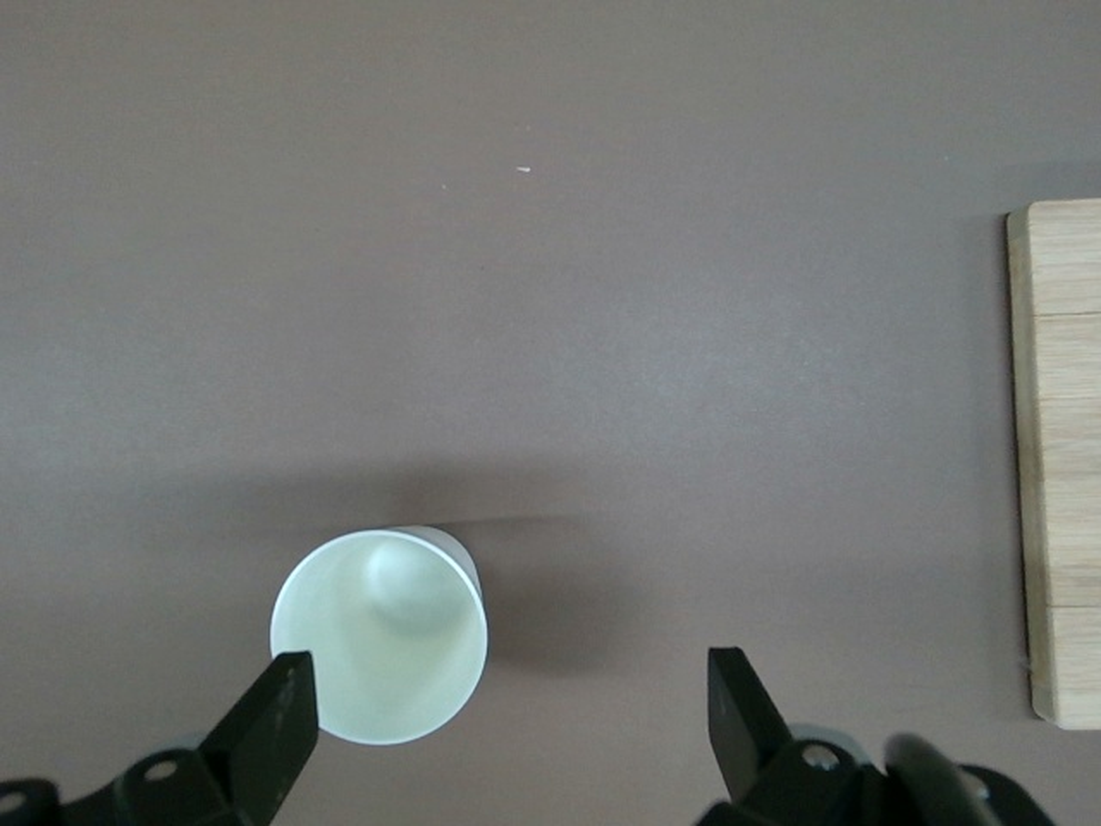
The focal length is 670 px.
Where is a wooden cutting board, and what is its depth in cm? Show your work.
Location: (1053, 233)
Edges: (1054, 202), (1054, 721)
Span in the image = 721 - 202 = 519 px
True span ≈ 23.3 cm
Distance = focal length · true span / span in the image = 670 · 23.3 / 519 = 30.1 cm
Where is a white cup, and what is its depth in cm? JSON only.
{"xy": [384, 603], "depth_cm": 31.2}
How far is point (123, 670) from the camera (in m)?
0.316
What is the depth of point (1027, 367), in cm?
30.1
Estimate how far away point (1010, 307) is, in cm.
31.1
